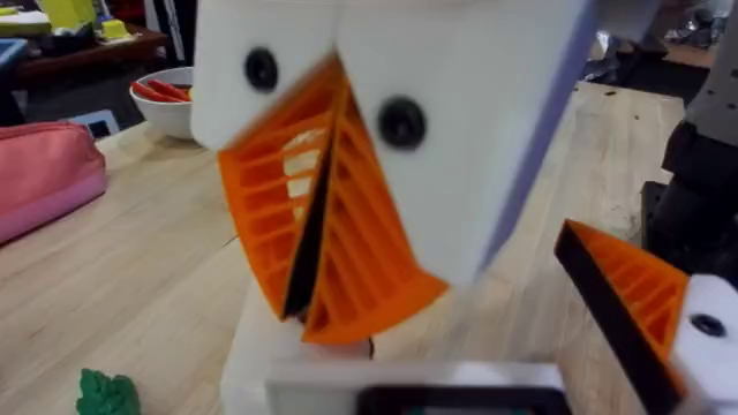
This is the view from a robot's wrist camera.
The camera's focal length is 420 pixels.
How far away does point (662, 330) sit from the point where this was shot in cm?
14.1cm
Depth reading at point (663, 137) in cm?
66.2cm
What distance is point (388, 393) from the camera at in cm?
9.5cm
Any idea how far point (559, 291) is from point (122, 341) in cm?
37.9cm
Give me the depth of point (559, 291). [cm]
39.0cm
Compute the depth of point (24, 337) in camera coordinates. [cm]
33.5cm
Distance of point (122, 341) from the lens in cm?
33.4cm
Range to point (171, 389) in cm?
30.3cm
